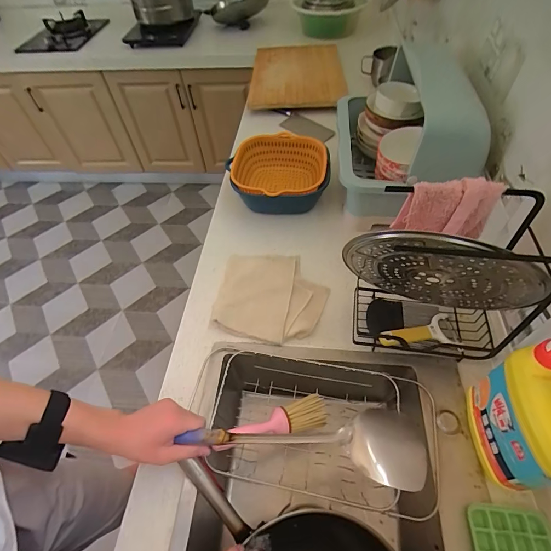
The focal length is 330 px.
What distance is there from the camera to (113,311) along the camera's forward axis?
65.25 inches

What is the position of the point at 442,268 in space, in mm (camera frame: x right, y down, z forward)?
(234, -10, 467)

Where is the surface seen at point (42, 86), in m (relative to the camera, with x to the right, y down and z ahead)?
(-1.383, -1.126, 1.985)

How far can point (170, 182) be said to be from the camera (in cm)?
226.2

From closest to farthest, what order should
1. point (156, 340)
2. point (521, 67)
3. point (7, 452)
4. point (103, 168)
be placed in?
point (7, 452) < point (521, 67) < point (156, 340) < point (103, 168)

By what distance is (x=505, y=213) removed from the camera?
598 mm

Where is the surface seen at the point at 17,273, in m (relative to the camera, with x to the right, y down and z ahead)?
(-1.453, -0.014, 1.878)

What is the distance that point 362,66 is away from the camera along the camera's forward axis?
3.708 ft

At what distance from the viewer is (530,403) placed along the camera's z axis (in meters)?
0.398

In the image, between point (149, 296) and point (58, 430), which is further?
point (149, 296)

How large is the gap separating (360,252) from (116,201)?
2.264 metres

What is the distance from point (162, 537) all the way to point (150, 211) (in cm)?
210.5

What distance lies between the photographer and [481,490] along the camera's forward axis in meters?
0.481

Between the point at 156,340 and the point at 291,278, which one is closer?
the point at 291,278

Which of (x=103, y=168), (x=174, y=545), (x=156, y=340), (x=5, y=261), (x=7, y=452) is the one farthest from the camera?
(x=103, y=168)

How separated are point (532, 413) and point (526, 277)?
16.5cm

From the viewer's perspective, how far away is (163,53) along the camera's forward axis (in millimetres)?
1739

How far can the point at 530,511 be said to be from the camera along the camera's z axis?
45.4cm

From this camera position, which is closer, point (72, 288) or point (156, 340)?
point (156, 340)

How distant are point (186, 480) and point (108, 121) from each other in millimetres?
2304

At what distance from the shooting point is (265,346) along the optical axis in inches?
25.10

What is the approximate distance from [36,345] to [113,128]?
4.737 feet

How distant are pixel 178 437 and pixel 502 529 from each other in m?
0.451
